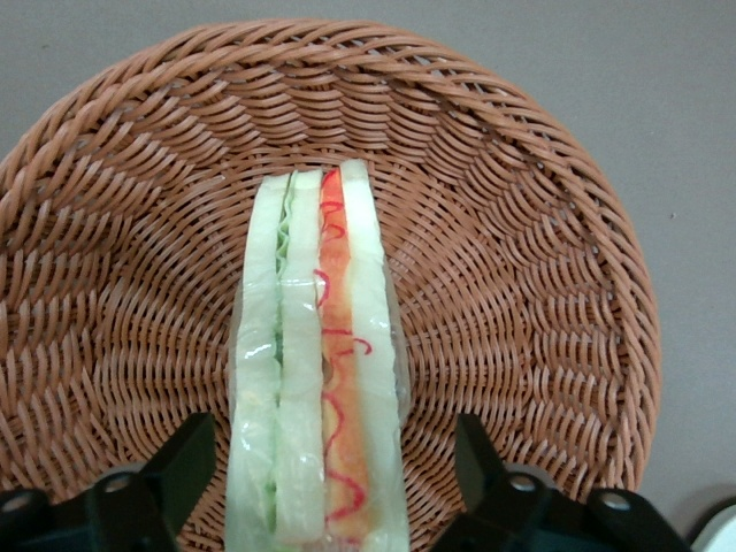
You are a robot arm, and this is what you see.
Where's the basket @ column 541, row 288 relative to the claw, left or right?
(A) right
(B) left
(A) right
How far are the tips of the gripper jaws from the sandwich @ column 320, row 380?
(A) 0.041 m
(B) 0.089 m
(A) 0.041 m
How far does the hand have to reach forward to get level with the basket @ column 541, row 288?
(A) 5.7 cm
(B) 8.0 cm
(A) 5.7 cm
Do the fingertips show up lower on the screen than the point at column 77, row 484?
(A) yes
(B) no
(B) no
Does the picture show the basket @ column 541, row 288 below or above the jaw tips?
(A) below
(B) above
(B) above
